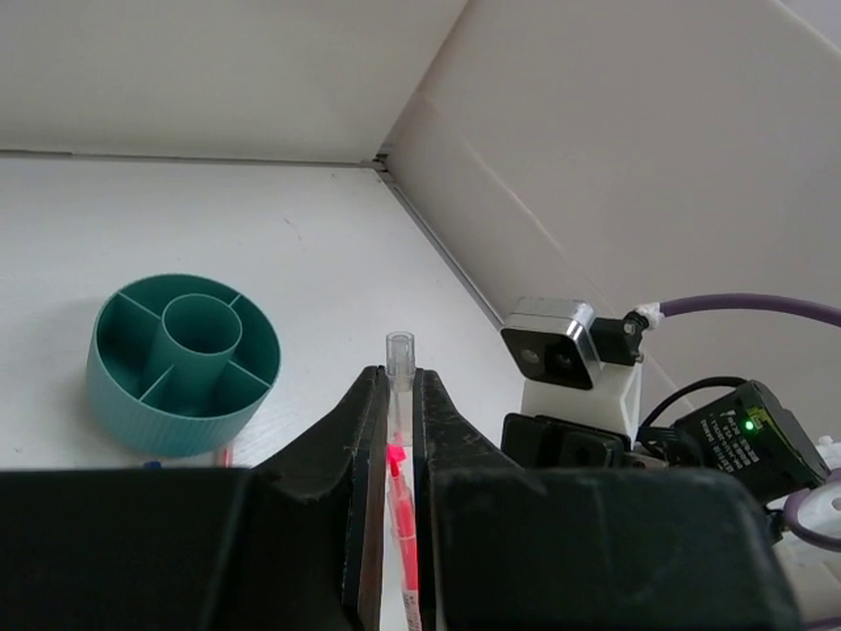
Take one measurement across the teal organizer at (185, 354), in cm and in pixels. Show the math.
Actual span ≈ 15.8 cm
Edge pixels: (163, 455), (202, 277)
Span in pixels = √((202 − 163)² + (455 − 277)²) = 182 px
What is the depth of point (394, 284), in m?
0.778
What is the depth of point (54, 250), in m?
0.508
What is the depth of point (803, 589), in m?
0.706
